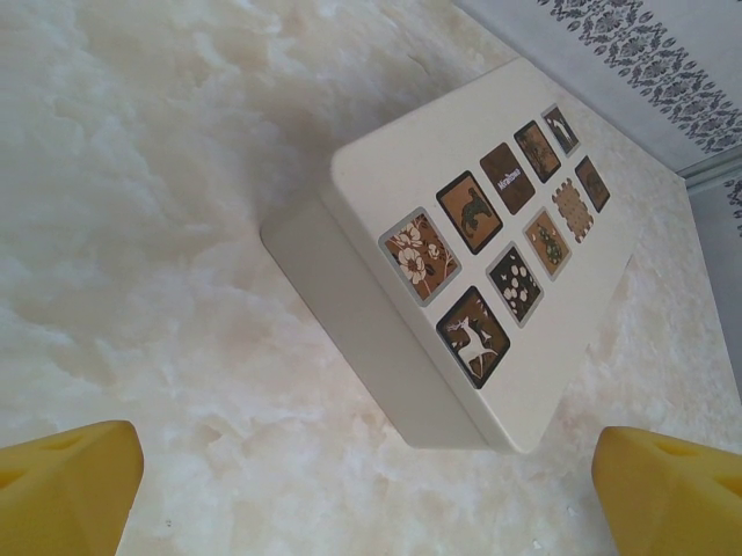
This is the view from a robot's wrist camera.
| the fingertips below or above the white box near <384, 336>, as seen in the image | Below. |
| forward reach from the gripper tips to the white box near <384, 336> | 13.3 cm. |
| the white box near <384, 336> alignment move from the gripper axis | 0.9 cm to the right, 5.8 cm down. |
